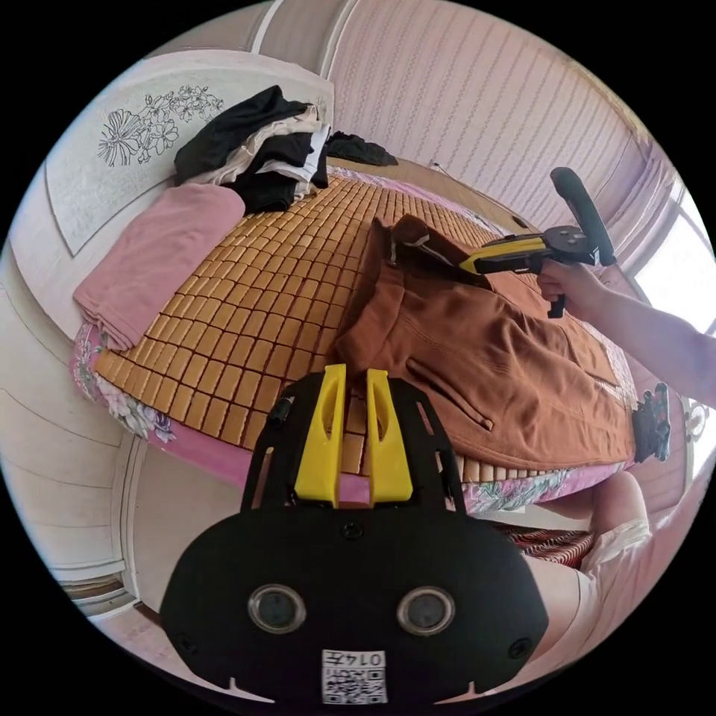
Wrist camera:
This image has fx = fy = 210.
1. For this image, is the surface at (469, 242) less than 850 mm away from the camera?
yep
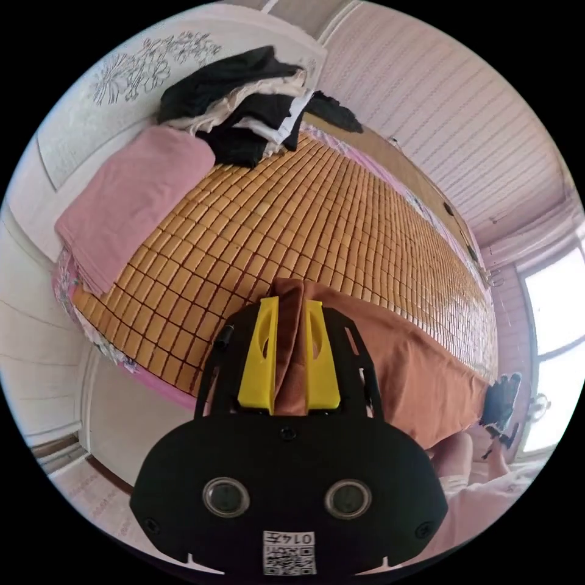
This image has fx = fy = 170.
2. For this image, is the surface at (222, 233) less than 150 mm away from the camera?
nope
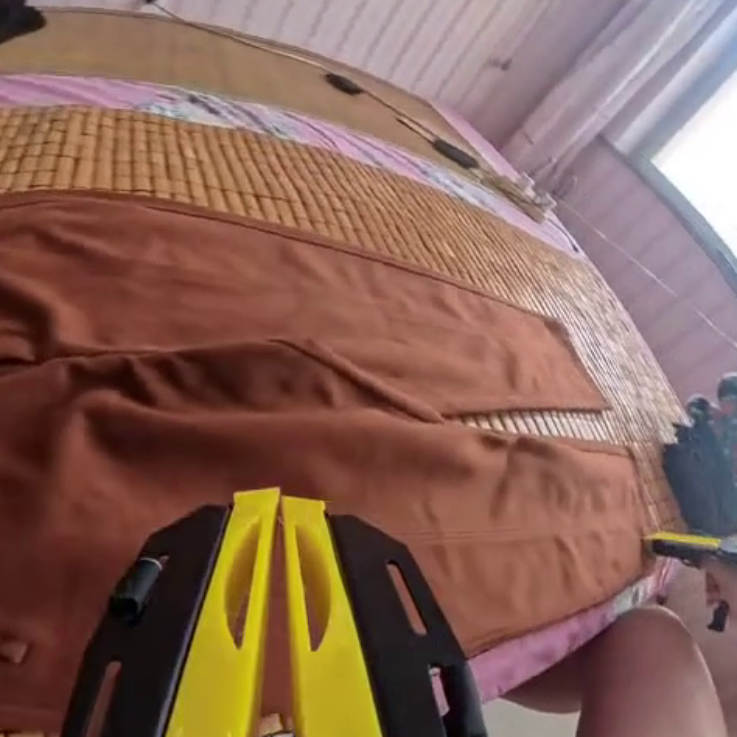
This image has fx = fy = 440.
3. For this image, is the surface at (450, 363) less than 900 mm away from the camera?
yep
